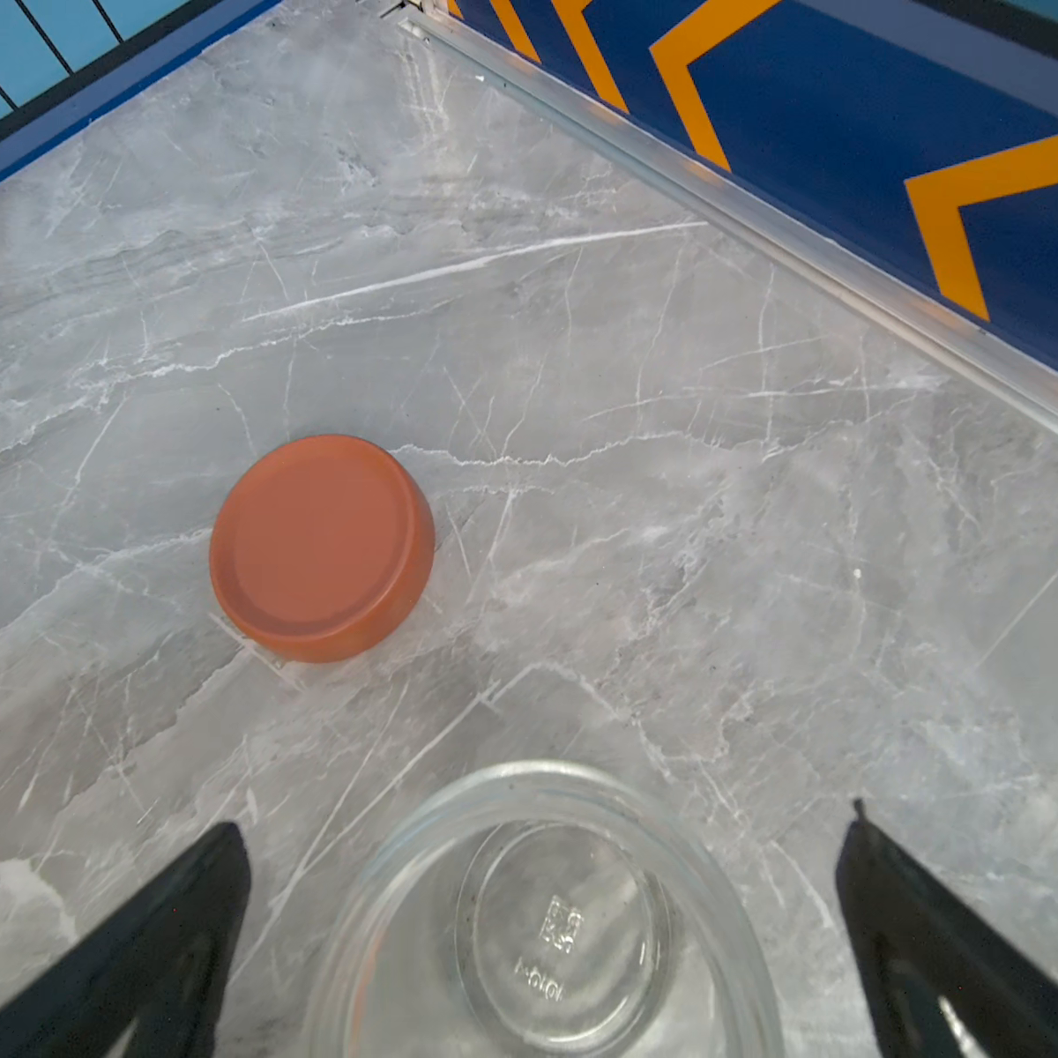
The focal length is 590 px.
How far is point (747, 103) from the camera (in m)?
0.325
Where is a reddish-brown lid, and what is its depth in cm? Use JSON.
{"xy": [322, 548], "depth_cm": 22.5}
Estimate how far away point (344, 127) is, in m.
0.343
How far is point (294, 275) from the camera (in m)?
0.302
